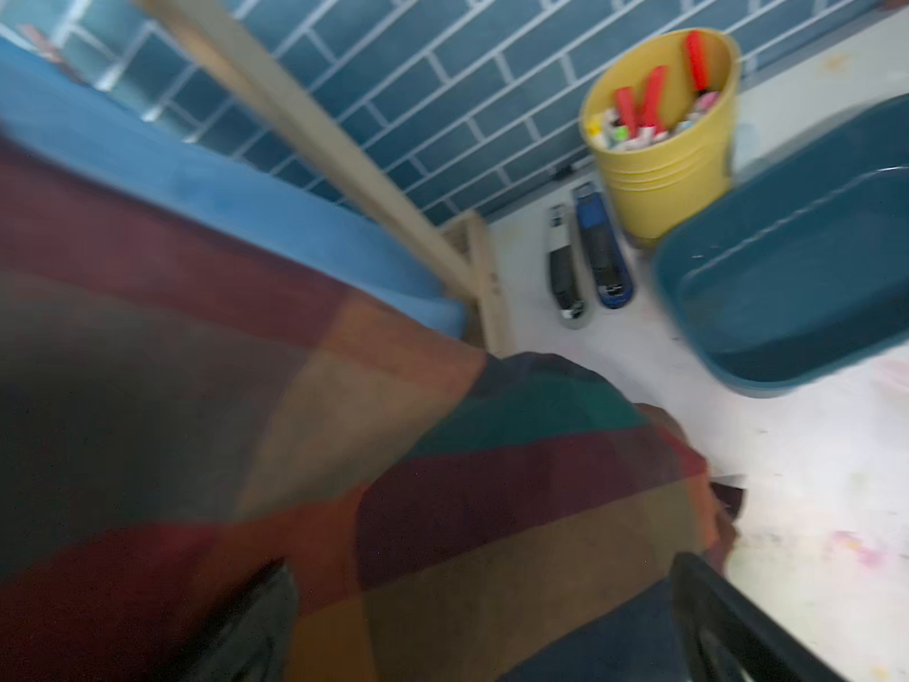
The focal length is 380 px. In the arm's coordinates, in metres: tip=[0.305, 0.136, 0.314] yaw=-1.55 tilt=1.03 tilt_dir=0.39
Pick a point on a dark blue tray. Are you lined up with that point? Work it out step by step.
Dark blue tray: pixel (861, 245)
Where the gripper would land if lowered vertically: (663, 564)
Gap right in the image: about 0.205 m
Gap up in the image: about 0.232 m
Image right, in the arm's axes = (cos(yaw), sin(yaw)) = (cos(-1.55), sin(-1.55)) = (0.021, -1.000)
Image up, in the arm's axes = (-sin(yaw), cos(yaw)) = (1.000, 0.021)
Move = gap right * image right + gap up * image up = 0.205 * (0.021, -1.000) + 0.232 * (1.000, 0.021) = (0.236, -0.200) m
Goal = tip + move = (0.305, 0.136) + (0.236, -0.200) = (0.541, -0.064) m
Length of the move = sqrt(0.236^2 + (-0.200)^2) = 0.309 m
Lined up (within 0.02 m)? 0.309 >= 0.02, so no
